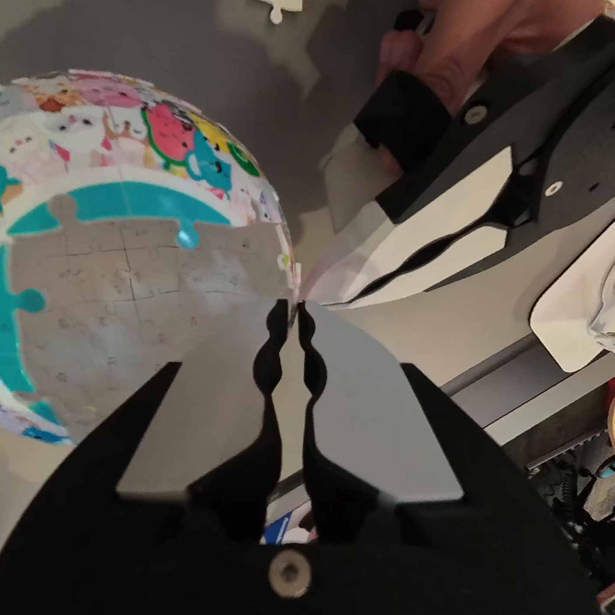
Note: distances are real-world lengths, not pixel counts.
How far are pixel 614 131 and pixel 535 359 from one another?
1.115 ft

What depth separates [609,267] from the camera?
36.5 centimetres

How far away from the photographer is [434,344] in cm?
32.8

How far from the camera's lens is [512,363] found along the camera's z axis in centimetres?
38.6

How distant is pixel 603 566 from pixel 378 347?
237.6 cm

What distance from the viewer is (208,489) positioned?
0.06m

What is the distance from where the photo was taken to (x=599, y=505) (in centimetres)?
298.4

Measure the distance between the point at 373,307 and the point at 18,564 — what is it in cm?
25.4

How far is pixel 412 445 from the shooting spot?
71 millimetres

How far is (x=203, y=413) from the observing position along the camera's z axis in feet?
0.25

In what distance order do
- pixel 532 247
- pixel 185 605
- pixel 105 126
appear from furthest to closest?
pixel 532 247
pixel 105 126
pixel 185 605

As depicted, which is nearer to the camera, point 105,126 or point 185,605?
point 185,605

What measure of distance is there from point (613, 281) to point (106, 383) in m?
0.46

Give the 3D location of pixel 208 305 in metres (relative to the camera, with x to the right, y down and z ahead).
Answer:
(-0.028, 0.000, 0.097)

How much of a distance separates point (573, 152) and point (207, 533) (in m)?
0.15

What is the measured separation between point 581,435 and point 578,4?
9.372ft

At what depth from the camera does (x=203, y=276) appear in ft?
0.31

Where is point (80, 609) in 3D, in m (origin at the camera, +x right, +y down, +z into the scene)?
(-0.030, 0.039, 0.041)

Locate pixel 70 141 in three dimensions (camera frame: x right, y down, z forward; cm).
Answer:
(-5.4, -3.7, 8.0)

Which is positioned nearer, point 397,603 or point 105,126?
point 397,603

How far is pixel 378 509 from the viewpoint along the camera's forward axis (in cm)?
6.1

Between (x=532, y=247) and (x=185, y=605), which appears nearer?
(x=185, y=605)

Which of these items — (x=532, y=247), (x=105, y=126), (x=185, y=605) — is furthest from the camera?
(x=532, y=247)
